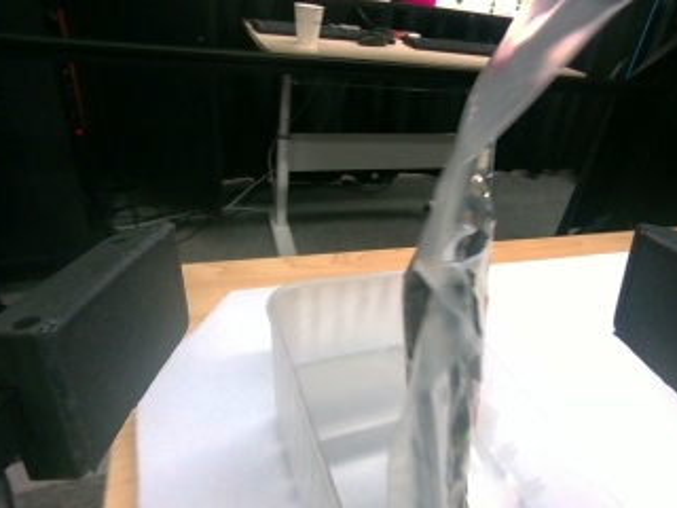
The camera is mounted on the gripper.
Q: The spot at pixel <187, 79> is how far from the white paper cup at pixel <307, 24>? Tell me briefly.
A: Looks like 0.54 m.
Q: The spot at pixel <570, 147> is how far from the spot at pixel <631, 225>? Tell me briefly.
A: Looks like 1.30 m.
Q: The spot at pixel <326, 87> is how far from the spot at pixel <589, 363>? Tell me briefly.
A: Looks like 1.87 m.
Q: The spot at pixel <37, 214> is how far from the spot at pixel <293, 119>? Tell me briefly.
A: Looks like 1.06 m.
